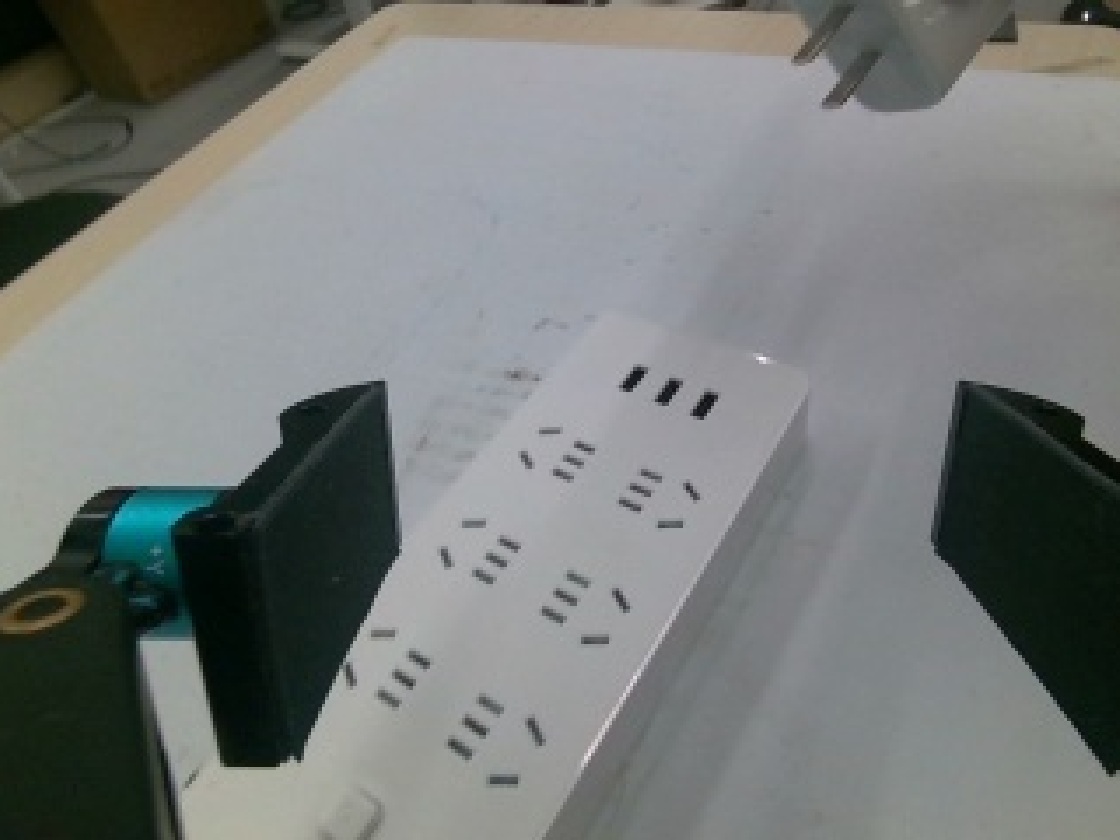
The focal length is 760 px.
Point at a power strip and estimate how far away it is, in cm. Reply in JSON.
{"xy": [568, 558], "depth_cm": 22.6}
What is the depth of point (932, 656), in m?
0.22
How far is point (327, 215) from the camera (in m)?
0.42
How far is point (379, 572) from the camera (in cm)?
10.2
